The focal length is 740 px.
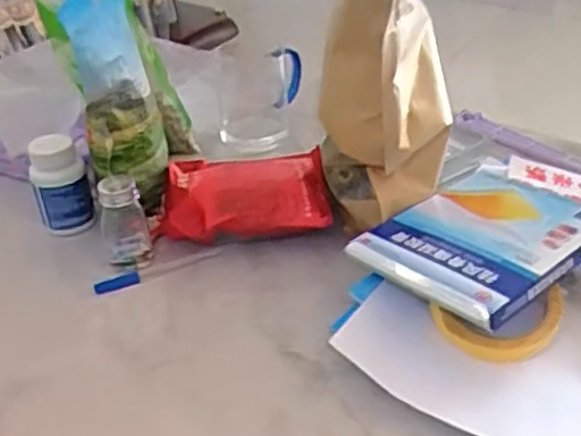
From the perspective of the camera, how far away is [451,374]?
0.520 metres

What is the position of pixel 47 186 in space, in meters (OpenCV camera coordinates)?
(-0.241, -0.031, 0.741)

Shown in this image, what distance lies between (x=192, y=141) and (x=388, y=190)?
338 mm

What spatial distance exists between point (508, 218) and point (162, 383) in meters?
0.305

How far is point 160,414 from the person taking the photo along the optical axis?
0.543m

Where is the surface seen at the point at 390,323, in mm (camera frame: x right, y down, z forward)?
(74, 78, 545)

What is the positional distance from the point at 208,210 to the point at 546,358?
31.3cm

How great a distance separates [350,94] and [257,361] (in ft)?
0.732

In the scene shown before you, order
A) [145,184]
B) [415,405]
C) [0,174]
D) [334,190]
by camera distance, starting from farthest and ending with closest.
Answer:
1. [0,174]
2. [145,184]
3. [334,190]
4. [415,405]

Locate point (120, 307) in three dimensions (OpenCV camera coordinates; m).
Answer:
(-0.145, 0.076, 0.636)

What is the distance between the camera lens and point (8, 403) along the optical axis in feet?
1.855

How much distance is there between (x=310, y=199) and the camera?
0.684 metres

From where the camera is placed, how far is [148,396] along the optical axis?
560 mm

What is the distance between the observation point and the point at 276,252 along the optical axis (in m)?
0.695

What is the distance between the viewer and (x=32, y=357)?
59.9 cm

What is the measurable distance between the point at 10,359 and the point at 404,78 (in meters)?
0.389

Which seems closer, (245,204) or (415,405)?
(415,405)

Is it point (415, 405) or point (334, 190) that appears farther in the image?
point (334, 190)

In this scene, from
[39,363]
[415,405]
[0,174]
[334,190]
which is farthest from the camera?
[0,174]

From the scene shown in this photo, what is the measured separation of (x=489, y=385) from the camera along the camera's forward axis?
513 millimetres

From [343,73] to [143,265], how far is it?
0.822ft

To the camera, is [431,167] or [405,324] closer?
[405,324]

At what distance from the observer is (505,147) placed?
2.635ft
